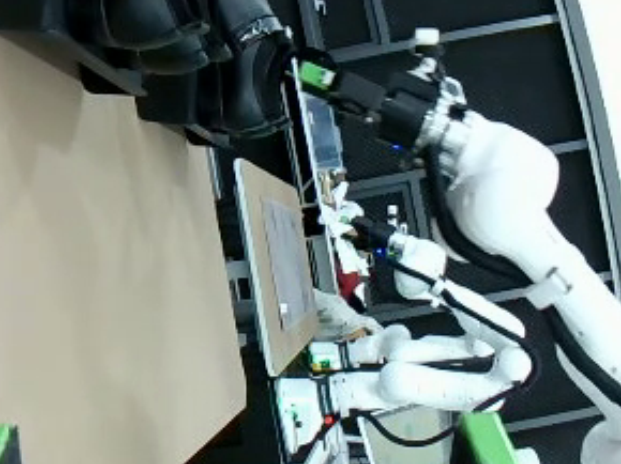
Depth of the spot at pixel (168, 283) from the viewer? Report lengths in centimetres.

89.3 centimetres.

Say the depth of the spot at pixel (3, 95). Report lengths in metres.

0.549 metres.

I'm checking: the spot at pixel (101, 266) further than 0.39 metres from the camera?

Yes.

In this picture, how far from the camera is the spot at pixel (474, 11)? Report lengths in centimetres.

483.8 centimetres.

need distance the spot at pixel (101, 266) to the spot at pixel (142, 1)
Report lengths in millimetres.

264 millimetres.

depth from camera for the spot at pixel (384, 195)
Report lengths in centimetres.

518.5 centimetres.

